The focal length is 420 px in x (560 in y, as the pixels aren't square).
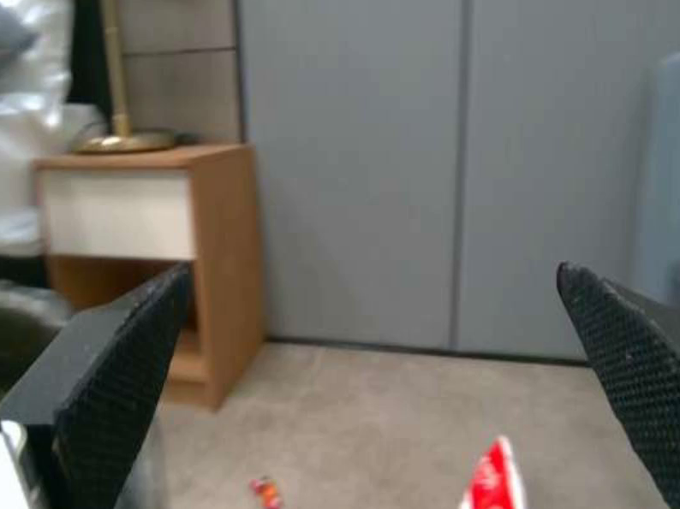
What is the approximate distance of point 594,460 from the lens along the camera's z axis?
0.82 metres

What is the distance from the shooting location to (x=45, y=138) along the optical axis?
3.097 feet

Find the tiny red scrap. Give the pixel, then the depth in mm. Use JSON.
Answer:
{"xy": [265, 495], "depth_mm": 761}

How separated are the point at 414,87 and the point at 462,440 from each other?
25.07 inches

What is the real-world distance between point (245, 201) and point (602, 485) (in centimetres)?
92.3

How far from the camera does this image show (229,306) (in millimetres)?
1031

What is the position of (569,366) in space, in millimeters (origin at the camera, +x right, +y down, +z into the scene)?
(627, 231, 1131)

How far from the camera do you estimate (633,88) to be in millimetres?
937

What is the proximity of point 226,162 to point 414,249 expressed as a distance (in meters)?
0.52

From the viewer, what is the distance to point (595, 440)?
0.87 meters

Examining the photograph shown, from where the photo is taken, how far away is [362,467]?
0.82 m

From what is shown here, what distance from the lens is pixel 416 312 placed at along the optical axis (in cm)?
118.5

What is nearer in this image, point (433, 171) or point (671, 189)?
point (671, 189)

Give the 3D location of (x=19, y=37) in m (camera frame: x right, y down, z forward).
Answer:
(-0.693, -0.352, 0.895)

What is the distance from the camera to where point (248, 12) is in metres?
1.08

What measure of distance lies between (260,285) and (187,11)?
593 mm

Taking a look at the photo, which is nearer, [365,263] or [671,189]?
[671,189]
